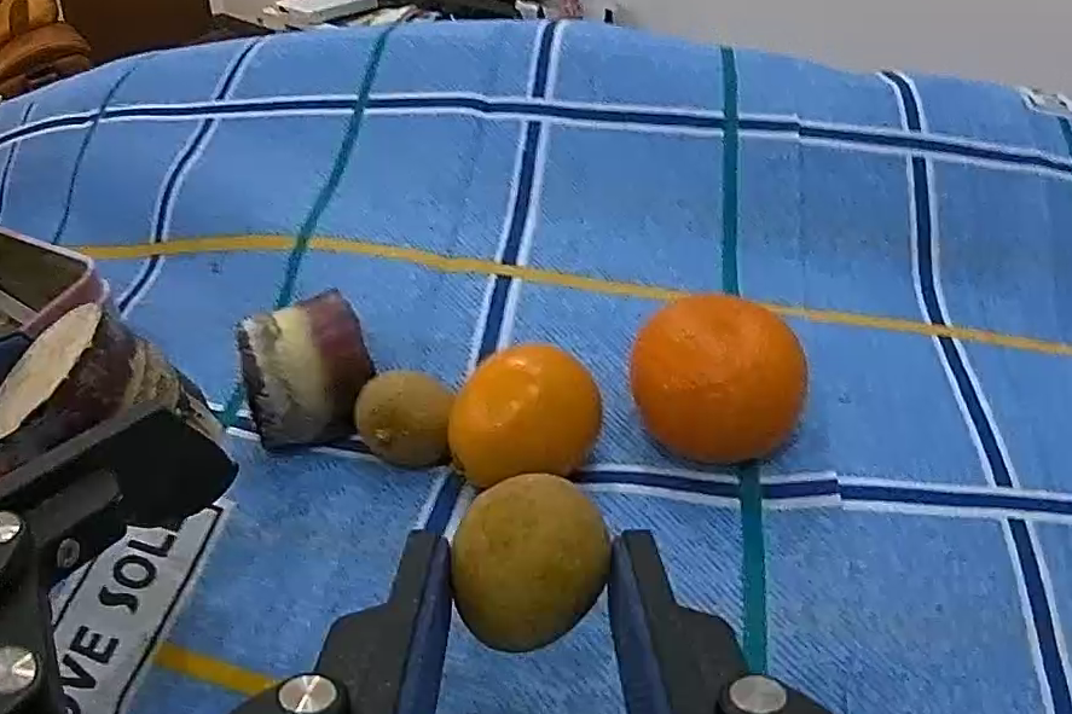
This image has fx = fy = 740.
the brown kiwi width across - 25 mm
